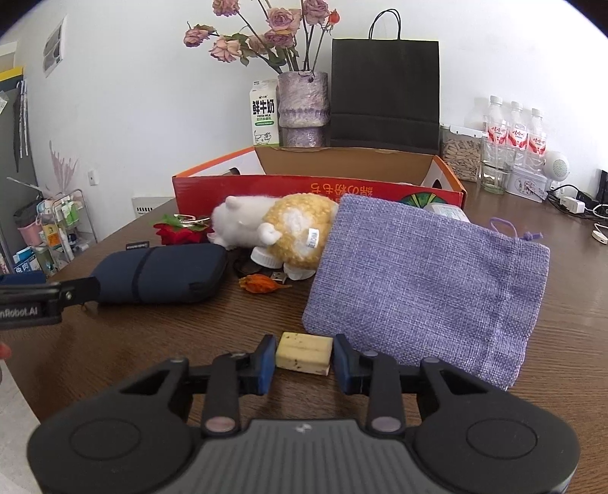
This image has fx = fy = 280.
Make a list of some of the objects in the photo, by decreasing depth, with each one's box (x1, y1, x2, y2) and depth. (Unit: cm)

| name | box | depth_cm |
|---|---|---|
| milk carton | [250, 79, 279, 145] | 65.3 |
| marbled flower vase | [278, 71, 329, 147] | 60.3 |
| black paper bag | [331, 9, 439, 154] | 53.1 |
| glass cup | [480, 142, 512, 194] | 49.6 |
| clear plastic bottle | [481, 96, 511, 194] | 49.4 |
| clear plastic bottle | [507, 101, 528, 166] | 48.9 |
| red cardboard box | [173, 147, 466, 217] | 43.7 |
| red artificial rose | [154, 223, 205, 245] | 26.8 |
| orange dried flower | [239, 274, 291, 294] | 22.6 |
| yellow white plush toy | [258, 193, 338, 280] | 18.7 |
| purple fabric pouch | [303, 195, 549, 388] | 16.0 |

